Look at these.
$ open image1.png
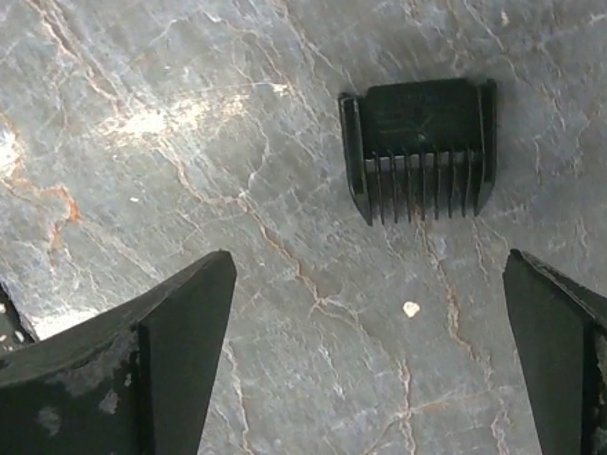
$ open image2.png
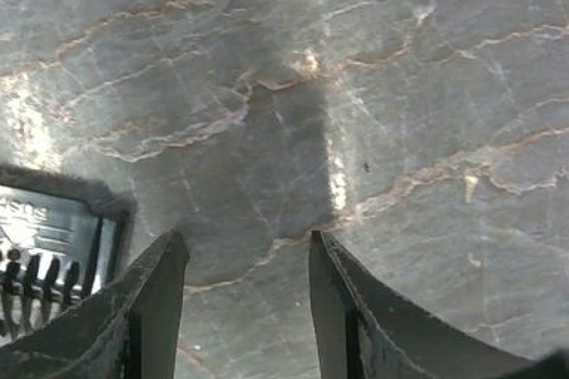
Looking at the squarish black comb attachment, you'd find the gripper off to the right in this shot.
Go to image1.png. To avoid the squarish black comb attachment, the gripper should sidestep left.
